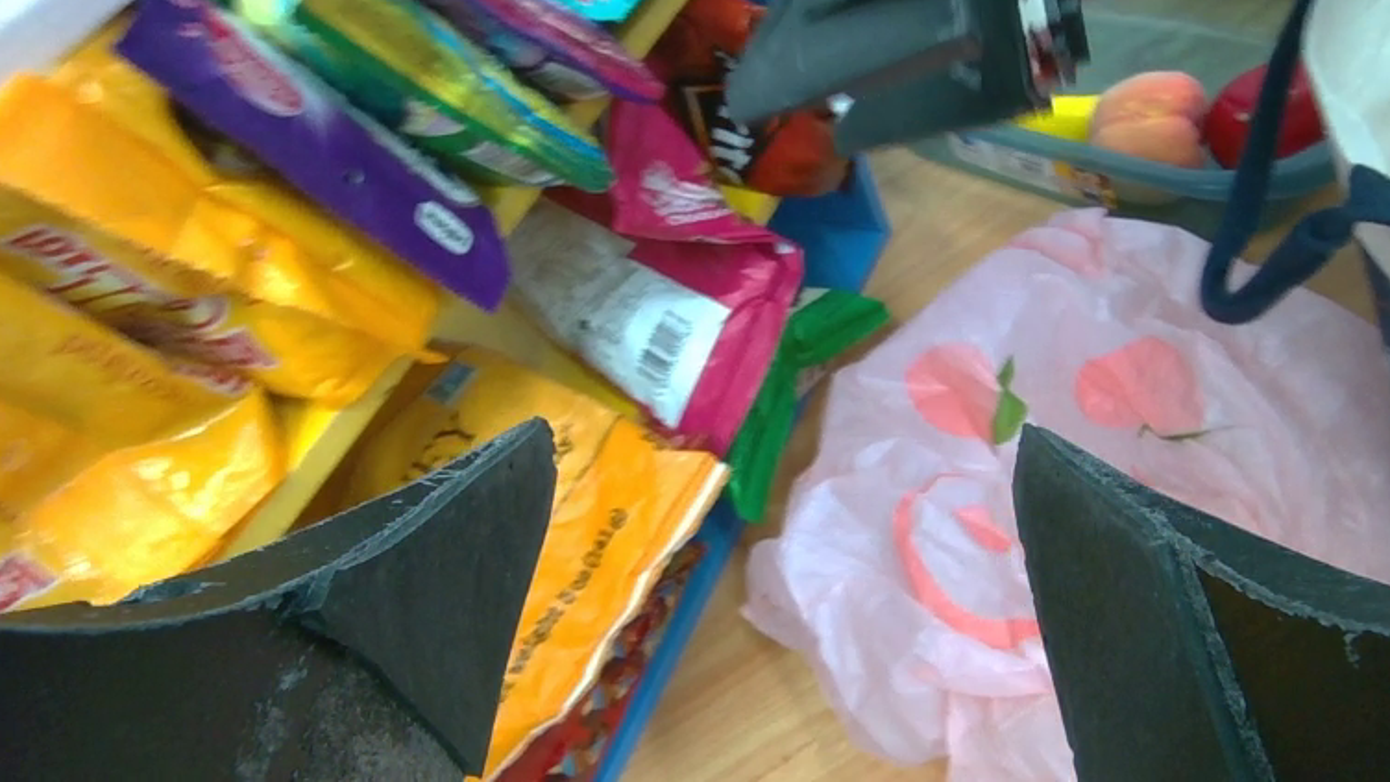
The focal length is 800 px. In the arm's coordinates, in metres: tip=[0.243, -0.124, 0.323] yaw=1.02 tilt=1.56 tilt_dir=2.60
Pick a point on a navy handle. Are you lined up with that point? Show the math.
Navy handle: at (1381, 204)
Spot straight below the gripper: (978, 699)
Offset right in the picture ≈ 0.150 m
Offset up in the picture ≈ 0.096 m
Picture right, in the arm's axes = (cos(yaw), sin(yaw)) = (cos(1.02), sin(1.02)) = (0.523, 0.852)
Picture up, in the arm's axes = (-sin(yaw), cos(yaw)) = (-0.852, 0.523)
Move = offset right × picture right + offset up × picture up = 0.150 × (0.523, 0.852) + 0.096 × (-0.852, 0.523) = (-0.003, 0.178) m
Target = tip + move = (0.243, -0.124) + (-0.003, 0.178) = (0.240, 0.054) m
Distance to move = √((-0.003)² + 0.178²) = 0.178 m
Lined up (within 0.02 m)? 0.178 ≥ 0.02, so no
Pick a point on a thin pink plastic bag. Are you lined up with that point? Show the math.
Thin pink plastic bag: at (1239, 413)
Spot straight below the gripper: (978, 699)
Offset right in the picture ≈ 0.132 m
Offset up in the picture ≈ 0.134 m
Picture right, in the arm's axes = (cos(yaw), sin(yaw)) = (cos(1.02), sin(1.02)) = (0.523, 0.852)
Picture up, in the arm's axes = (-sin(yaw), cos(yaw)) = (-0.852, 0.523)
Move = offset right × picture right + offset up × picture up = 0.132 × (0.523, 0.852) + 0.134 × (-0.852, 0.523) = (-0.045, 0.183) m
Target = tip + move = (0.243, -0.124) + (-0.045, 0.183) = (0.198, 0.059) m
Distance to move = √((-0.045)² + 0.183²) = 0.188 m
Lined up (within 0.02 m)? 0.188 ≥ 0.02, so no
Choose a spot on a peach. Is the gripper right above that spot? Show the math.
Peach: at (1146, 117)
Spot straight below the gripper: (978, 699)
Offset right in the picture ≈ 0.142 m
Offset up in the picture ≈ 0.332 m
Picture right, in the arm's axes = (cos(yaw), sin(yaw)) = (cos(1.02), sin(1.02)) = (0.523, 0.852)
Picture up, in the arm's axes = (-sin(yaw), cos(yaw)) = (-0.852, 0.523)
Move = offset right × picture right + offset up × picture up = 0.142 × (0.523, 0.852) + 0.332 × (-0.852, 0.523) = (-0.209, 0.295) m
Target = tip + move = (0.243, -0.124) + (-0.209, 0.295) = (0.034, 0.171) m
Distance to move = √((-0.209)² + 0.295²) = 0.362 m
Lined up (within 0.02 m)? 0.362 ≥ 0.02, so no
